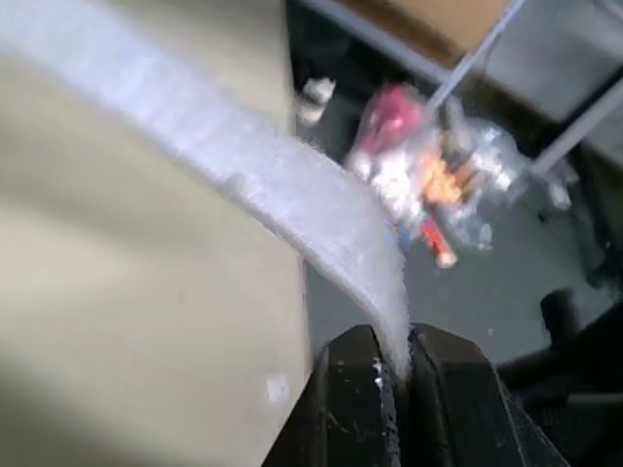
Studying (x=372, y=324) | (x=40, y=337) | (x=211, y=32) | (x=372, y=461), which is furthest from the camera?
(x=211, y=32)

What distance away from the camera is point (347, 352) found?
79 millimetres

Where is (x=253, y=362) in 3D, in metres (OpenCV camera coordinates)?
(-0.012, 0.028, 0.139)

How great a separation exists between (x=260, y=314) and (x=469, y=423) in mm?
88

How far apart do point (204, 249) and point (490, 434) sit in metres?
0.10

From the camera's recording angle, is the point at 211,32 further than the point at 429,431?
Yes

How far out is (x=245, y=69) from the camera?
21.8 centimetres

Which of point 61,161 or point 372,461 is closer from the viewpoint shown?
point 372,461

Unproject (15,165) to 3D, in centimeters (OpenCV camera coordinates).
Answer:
(-6.2, -1.4, 13.8)

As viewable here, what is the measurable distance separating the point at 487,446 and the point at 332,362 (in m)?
0.02

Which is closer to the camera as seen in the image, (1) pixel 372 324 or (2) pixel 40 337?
(1) pixel 372 324

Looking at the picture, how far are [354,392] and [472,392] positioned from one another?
0.043ft

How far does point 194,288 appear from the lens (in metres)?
0.14

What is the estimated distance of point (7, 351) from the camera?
0.11 metres

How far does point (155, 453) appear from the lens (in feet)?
0.37

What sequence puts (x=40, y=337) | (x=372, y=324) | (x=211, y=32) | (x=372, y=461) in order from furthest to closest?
(x=211, y=32)
(x=40, y=337)
(x=372, y=324)
(x=372, y=461)

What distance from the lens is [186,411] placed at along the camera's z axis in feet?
0.40

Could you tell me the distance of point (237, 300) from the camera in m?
0.15

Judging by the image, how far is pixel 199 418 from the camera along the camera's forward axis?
121mm

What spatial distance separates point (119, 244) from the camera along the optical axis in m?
0.14

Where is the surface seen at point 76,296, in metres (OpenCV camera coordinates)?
(-0.045, 0.012, 0.125)

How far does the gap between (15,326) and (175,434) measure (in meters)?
0.03
